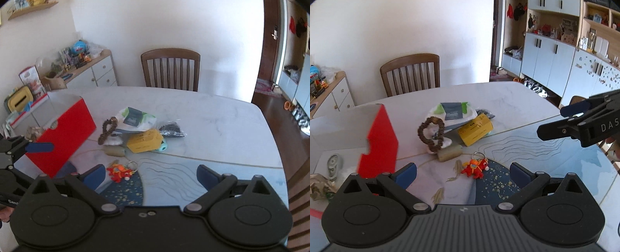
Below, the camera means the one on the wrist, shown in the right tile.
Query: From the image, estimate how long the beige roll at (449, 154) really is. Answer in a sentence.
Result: My estimate is 5.4 cm.
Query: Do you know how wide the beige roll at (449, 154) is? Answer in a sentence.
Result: My estimate is 2.6 cm.
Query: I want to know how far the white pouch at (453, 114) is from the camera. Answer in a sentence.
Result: It's about 30.9 cm away.
